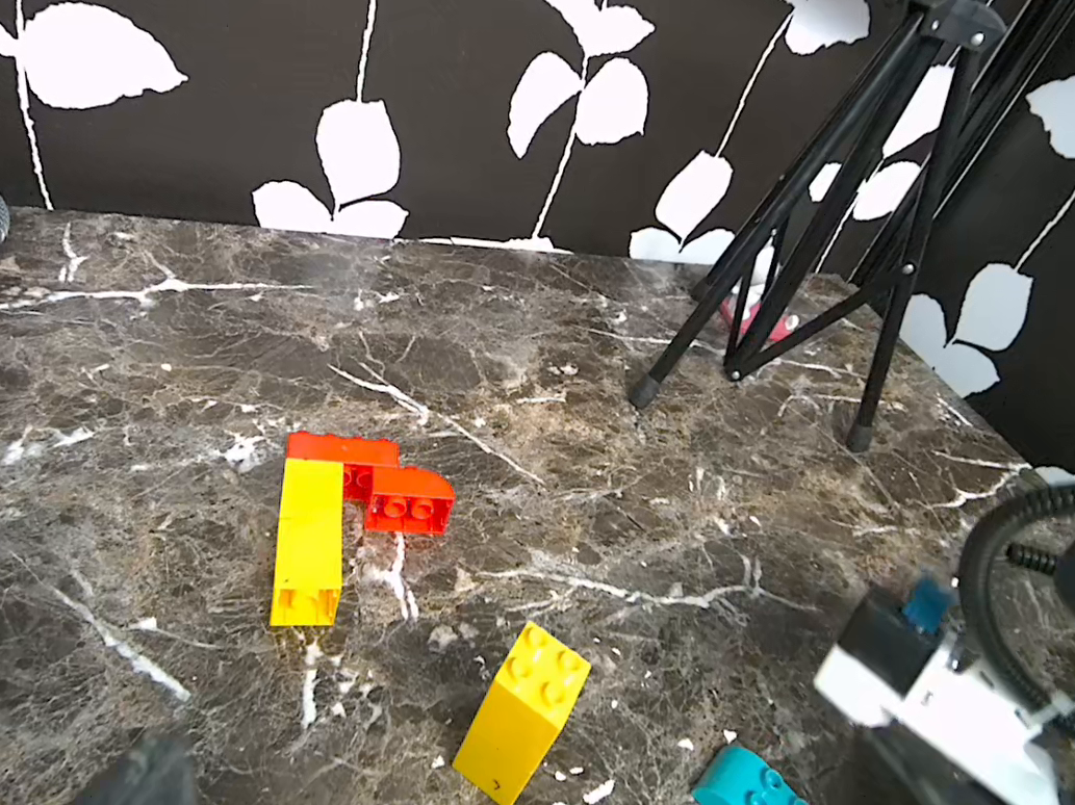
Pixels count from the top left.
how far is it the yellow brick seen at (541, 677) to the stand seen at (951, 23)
44.2 centimeters
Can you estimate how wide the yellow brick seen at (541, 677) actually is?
3.2 centimeters
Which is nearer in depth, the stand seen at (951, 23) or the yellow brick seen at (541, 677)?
the yellow brick
